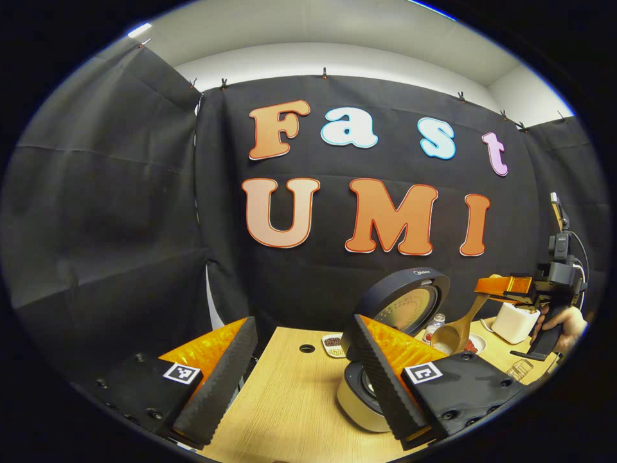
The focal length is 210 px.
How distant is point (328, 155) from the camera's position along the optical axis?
735 mm

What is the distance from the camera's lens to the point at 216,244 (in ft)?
2.772

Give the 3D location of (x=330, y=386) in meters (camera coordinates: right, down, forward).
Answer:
(0.065, 0.488, 0.416)

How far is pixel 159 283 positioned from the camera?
0.537 metres

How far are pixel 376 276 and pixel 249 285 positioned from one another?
572mm

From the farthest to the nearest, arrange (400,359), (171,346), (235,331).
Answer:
(171,346) → (235,331) → (400,359)

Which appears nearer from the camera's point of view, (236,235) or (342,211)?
(342,211)

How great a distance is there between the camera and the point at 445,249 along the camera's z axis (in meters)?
0.691

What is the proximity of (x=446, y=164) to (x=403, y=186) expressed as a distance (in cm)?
24.4

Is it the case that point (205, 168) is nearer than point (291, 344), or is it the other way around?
point (291, 344)

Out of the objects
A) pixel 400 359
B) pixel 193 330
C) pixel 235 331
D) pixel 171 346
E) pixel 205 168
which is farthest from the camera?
pixel 205 168

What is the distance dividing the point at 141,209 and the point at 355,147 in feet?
2.615

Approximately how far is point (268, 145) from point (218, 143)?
0.254m

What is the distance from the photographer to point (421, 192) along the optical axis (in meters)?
0.689

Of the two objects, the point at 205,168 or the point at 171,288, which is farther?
the point at 205,168

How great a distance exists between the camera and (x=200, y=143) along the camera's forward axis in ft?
2.535

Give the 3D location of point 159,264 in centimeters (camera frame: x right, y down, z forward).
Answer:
(-50.2, 12.5, 55.1)

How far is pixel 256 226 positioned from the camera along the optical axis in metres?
0.817

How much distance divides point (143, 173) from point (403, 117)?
3.336 ft

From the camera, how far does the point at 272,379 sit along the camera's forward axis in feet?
1.437

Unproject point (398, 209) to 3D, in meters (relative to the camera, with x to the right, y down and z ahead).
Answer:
(0.333, -0.091, 0.709)

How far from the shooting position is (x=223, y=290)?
2.856ft

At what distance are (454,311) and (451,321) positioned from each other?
0.195 feet
